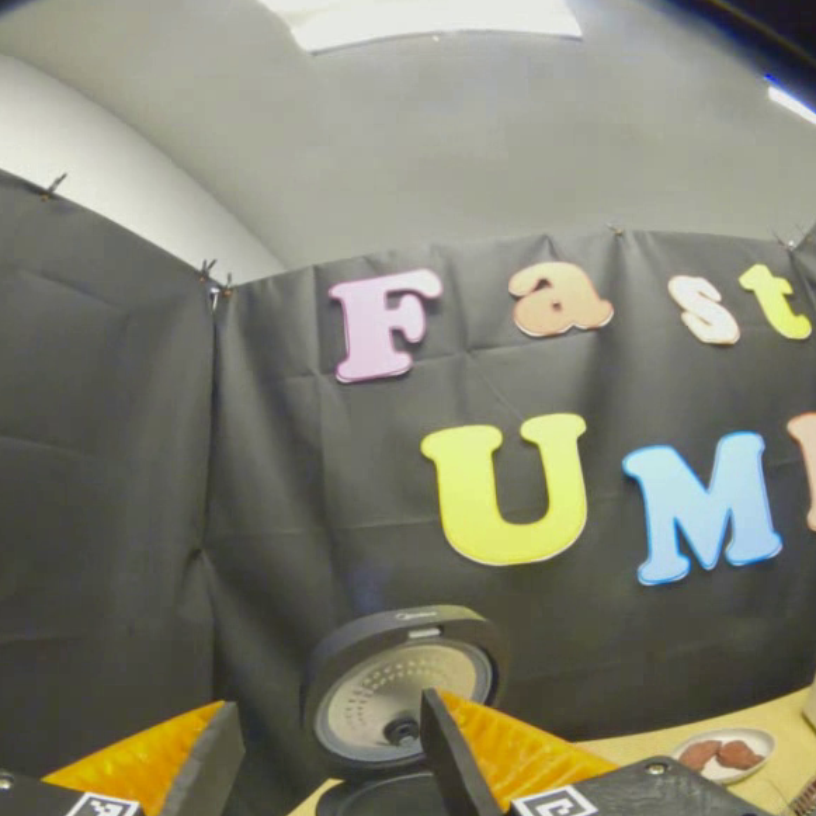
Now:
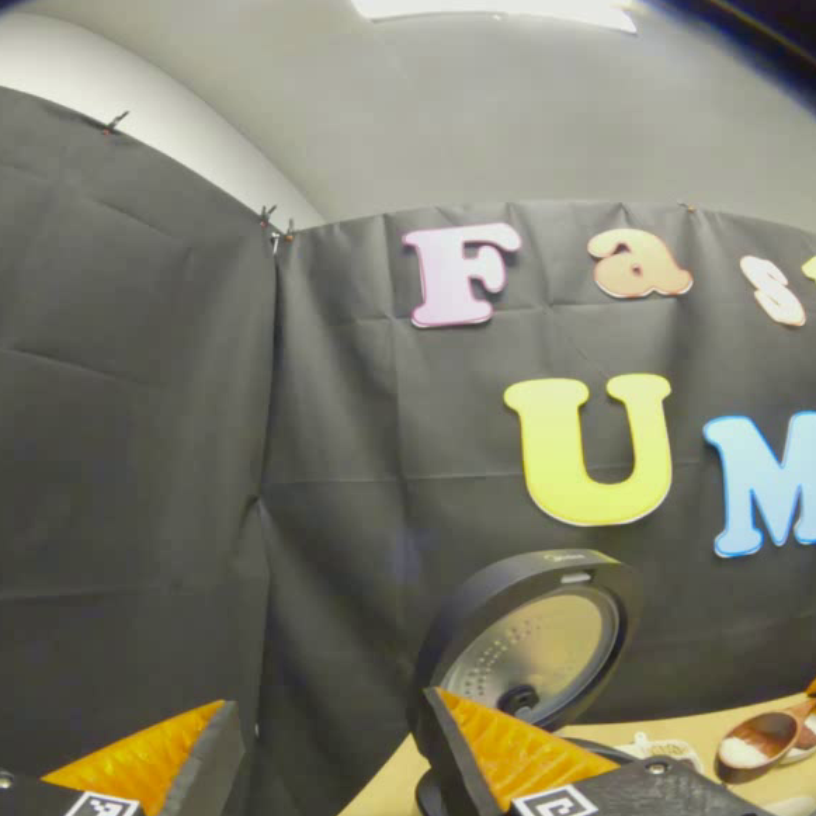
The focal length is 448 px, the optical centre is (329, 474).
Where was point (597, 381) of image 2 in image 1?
[511, 425]
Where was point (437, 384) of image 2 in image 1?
[359, 437]
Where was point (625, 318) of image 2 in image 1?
[544, 356]
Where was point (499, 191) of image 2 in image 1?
[444, 223]
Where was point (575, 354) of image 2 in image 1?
[491, 399]
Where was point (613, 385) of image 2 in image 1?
[526, 428]
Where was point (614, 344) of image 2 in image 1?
[531, 385]
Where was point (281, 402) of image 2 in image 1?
[219, 457]
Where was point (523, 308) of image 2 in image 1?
[441, 356]
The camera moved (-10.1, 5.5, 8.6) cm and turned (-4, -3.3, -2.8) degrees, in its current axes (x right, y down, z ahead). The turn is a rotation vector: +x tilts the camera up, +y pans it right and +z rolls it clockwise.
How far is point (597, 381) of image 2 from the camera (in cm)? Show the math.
In image 1: (511, 425)
Lens distortion: too large to triangulate
Estimated depth ≈ 79.8 cm
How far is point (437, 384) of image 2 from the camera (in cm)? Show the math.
In image 1: (359, 437)
Lens distortion: too large to triangulate
Estimated depth ≈ 93.8 cm
